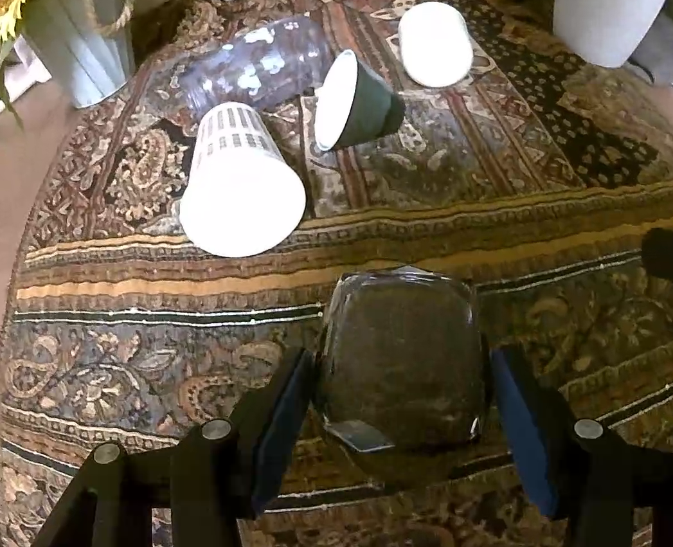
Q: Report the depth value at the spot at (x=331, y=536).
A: 17 centimeters.
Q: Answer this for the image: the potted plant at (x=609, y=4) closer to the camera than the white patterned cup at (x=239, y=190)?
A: No.
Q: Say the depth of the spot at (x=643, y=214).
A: 24 centimeters.
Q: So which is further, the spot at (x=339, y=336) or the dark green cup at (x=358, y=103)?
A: The dark green cup at (x=358, y=103).
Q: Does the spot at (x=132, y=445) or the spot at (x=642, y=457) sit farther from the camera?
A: The spot at (x=132, y=445).
